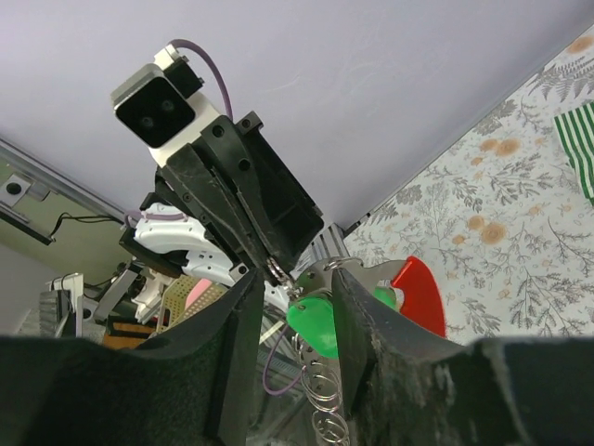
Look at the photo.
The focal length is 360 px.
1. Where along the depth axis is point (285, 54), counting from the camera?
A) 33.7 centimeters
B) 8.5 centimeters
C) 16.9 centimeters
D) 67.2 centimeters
D
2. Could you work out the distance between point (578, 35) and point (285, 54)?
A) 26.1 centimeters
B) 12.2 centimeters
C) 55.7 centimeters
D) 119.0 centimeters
C
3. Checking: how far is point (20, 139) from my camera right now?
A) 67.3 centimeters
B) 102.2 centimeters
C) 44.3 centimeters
A
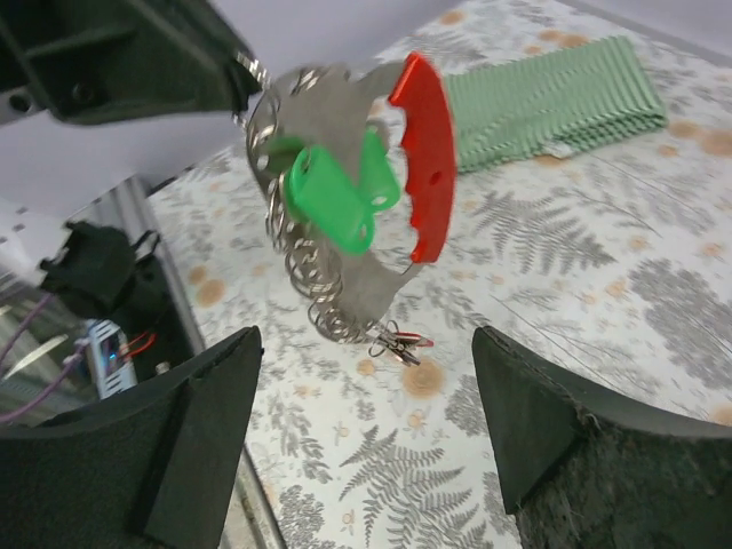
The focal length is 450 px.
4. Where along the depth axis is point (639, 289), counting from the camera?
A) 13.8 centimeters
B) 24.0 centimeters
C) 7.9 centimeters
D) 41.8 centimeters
D
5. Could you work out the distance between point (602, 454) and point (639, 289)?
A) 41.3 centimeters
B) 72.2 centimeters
A
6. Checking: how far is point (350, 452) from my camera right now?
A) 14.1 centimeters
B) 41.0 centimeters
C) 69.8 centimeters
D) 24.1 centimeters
B
